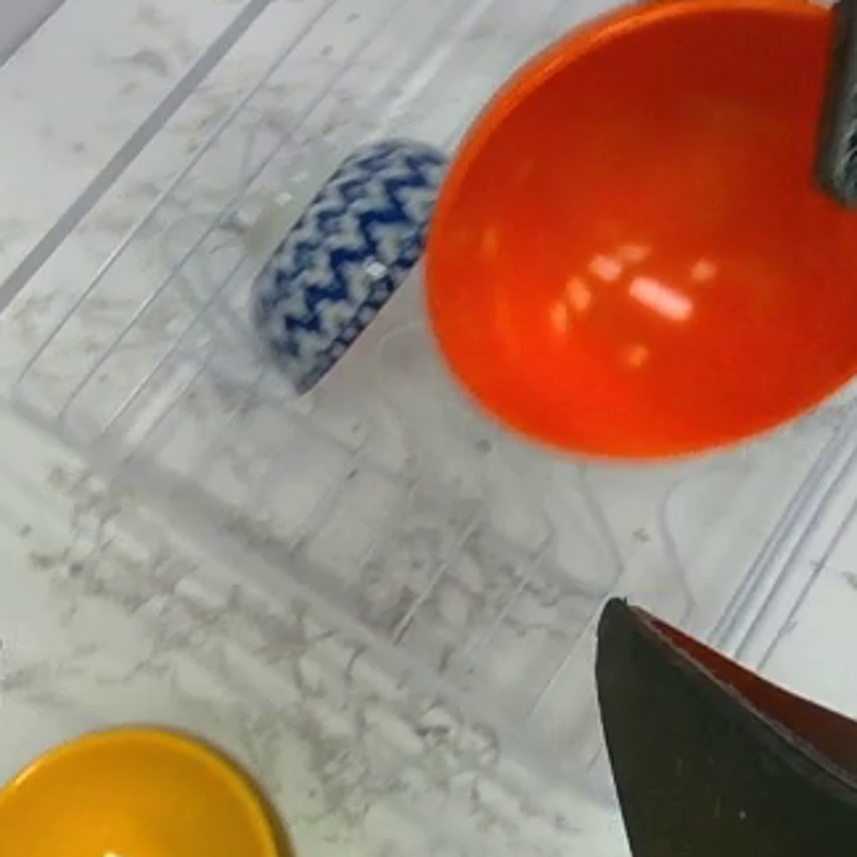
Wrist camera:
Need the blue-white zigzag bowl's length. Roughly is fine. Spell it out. ninety-eight millimetres
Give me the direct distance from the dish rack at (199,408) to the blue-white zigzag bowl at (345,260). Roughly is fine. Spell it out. one hundred forty-eight millimetres
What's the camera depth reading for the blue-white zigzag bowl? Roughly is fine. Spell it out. three hundred seventy-four millimetres
